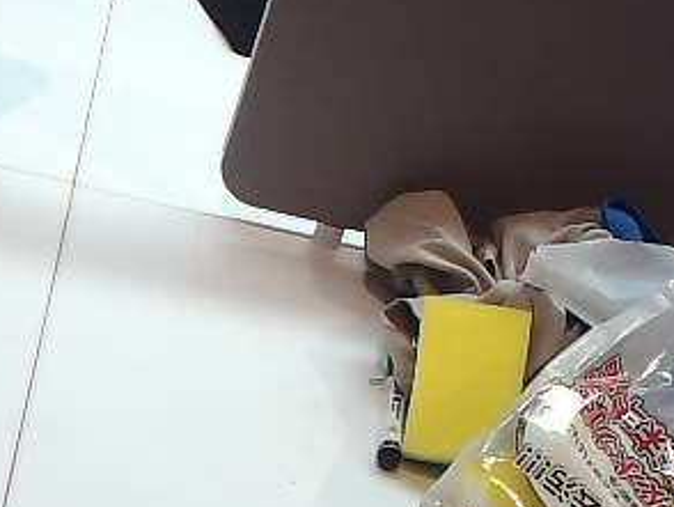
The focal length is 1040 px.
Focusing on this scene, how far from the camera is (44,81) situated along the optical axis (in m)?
0.915

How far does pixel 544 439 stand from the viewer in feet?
1.802

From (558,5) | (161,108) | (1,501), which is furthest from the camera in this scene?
(161,108)

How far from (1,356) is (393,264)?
0.921 feet

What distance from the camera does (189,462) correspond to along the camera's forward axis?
0.592 m

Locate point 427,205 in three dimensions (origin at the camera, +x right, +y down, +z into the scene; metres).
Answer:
(0.067, -0.036, 0.772)

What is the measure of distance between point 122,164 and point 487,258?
306 mm

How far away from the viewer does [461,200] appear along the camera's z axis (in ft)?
2.626

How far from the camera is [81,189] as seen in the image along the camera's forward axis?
79.2cm

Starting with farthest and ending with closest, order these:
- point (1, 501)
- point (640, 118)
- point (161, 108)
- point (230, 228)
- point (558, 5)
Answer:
point (161, 108)
point (230, 228)
point (640, 118)
point (558, 5)
point (1, 501)

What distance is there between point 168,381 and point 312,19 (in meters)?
0.264

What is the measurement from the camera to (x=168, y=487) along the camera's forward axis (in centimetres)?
57.0

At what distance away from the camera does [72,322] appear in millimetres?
658

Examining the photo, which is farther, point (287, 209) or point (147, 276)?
point (287, 209)

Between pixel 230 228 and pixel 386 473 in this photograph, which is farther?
pixel 230 228

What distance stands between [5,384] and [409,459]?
24.3cm

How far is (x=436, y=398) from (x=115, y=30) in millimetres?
592

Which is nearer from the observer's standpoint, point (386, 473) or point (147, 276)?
point (386, 473)

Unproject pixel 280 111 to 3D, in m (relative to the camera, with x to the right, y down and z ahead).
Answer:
(-0.041, -0.103, 0.756)

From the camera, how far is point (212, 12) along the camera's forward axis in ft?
3.872

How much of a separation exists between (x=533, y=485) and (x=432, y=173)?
12.08 inches

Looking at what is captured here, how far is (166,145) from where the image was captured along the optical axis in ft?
2.925

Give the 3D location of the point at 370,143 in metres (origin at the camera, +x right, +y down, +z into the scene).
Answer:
(0.025, -0.082, 0.771)
